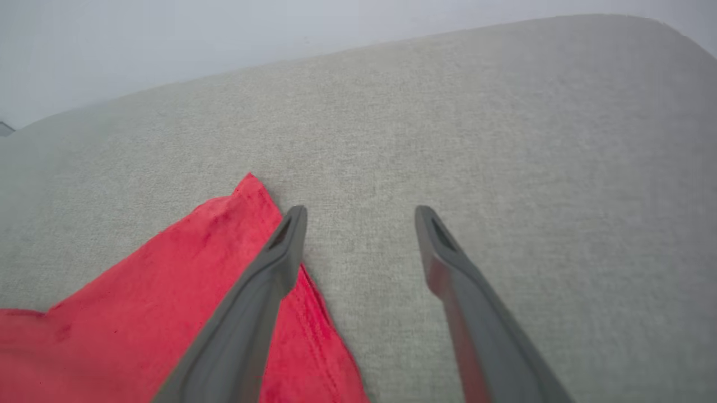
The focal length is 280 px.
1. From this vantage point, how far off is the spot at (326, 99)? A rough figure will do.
around 28 cm
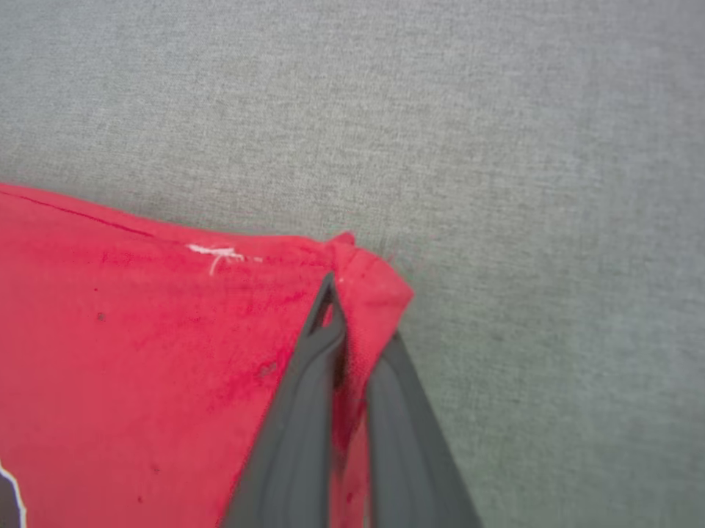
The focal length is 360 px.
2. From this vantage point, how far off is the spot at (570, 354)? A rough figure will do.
around 12 cm
